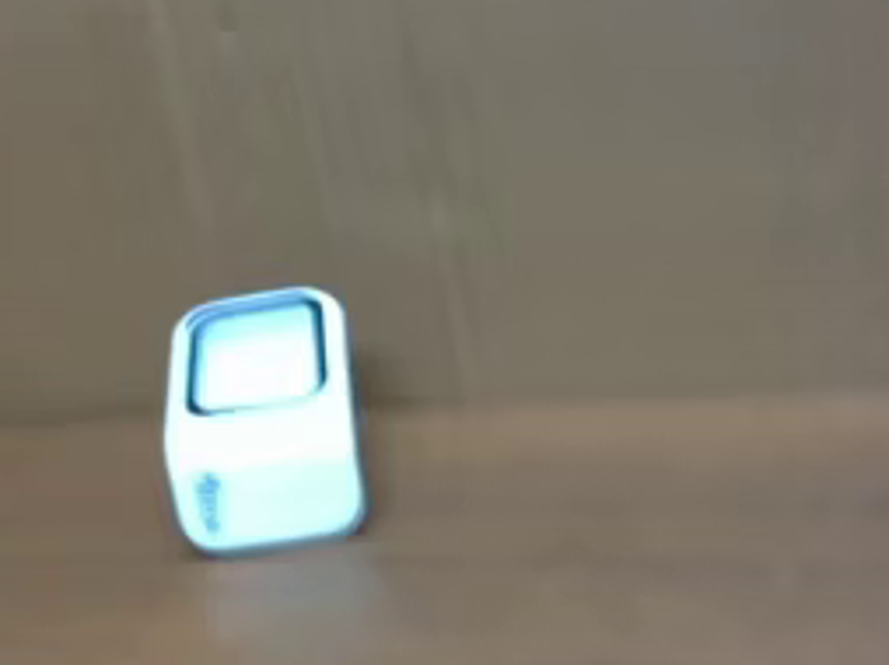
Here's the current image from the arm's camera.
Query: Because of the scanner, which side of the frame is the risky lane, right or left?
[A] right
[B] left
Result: [B]
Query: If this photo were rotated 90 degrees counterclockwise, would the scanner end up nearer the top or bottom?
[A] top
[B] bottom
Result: [B]
